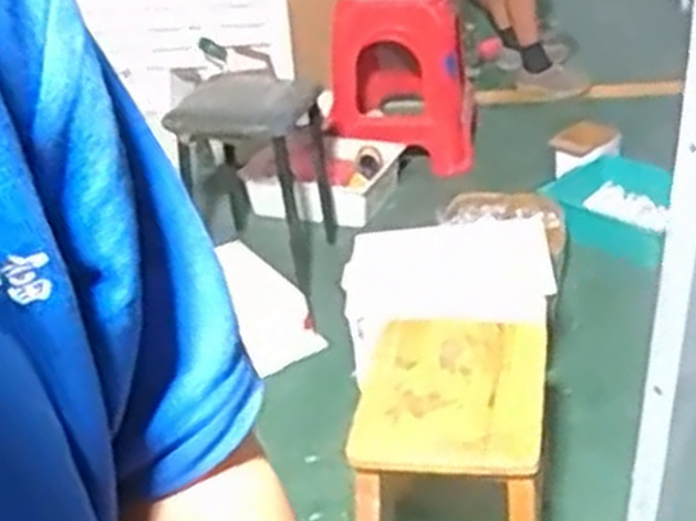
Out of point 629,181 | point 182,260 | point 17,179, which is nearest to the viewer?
point 17,179

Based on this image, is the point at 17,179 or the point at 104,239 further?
the point at 104,239

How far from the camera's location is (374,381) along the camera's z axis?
1.576m

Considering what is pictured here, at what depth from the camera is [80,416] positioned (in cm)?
33.2

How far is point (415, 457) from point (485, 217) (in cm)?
99.4

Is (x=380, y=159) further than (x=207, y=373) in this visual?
Yes

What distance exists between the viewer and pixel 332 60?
2.778m

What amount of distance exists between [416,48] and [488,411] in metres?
1.484

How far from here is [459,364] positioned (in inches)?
62.88

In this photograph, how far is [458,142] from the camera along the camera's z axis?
9.575 ft

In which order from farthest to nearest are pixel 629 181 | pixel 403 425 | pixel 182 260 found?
pixel 629 181 → pixel 403 425 → pixel 182 260

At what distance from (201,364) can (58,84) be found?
0.370ft

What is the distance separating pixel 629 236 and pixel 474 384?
942 mm

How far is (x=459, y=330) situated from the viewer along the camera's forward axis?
5.429 feet

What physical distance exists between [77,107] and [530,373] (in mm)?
1338

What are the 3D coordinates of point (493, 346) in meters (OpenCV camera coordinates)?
(0.219, 0.129, 1.636)

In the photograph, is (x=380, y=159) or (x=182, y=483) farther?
(x=380, y=159)

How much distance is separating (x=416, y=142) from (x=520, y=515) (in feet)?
4.953

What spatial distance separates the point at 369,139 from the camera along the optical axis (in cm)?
282.7

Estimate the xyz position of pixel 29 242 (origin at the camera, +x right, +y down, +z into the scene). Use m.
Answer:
(-0.082, -0.005, 0.298)

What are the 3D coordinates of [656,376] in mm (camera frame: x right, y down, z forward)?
(179, 68, 621)

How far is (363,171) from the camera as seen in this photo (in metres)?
2.727

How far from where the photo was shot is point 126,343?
349 mm
